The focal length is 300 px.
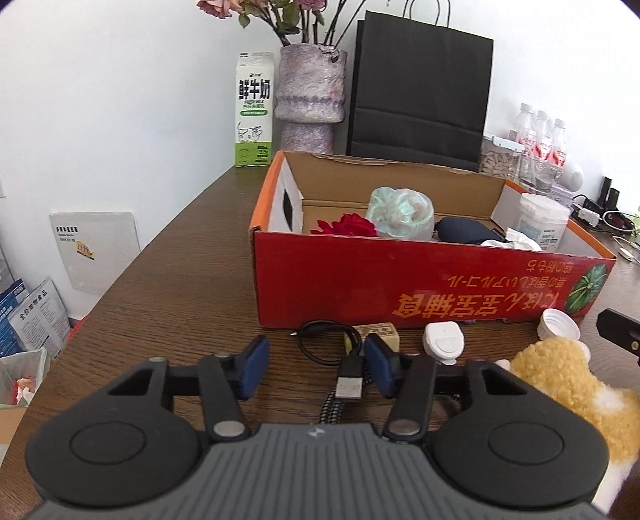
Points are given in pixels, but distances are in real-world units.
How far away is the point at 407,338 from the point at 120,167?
0.81 m

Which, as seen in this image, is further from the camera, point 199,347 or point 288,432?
point 199,347

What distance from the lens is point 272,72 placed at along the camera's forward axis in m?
0.46

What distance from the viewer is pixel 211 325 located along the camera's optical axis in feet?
0.63

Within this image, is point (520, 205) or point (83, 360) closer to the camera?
point (83, 360)

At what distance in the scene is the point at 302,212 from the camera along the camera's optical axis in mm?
352

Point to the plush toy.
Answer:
(568, 384)

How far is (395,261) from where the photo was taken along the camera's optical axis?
0.16 meters

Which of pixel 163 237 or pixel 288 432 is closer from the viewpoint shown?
pixel 288 432

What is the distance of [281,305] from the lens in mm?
178

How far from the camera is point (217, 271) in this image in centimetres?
24.7

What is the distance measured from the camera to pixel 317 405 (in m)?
0.15

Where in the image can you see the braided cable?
[349, 382]

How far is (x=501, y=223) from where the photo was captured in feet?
1.22

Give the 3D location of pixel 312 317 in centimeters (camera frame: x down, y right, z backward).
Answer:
(3.0, -0.3, -18.4)

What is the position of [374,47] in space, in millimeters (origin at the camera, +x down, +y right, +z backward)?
(-386, 100, -414)

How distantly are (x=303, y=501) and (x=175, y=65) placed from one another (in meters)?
0.77

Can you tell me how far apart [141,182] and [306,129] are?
480 millimetres

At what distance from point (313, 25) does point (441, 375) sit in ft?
1.71
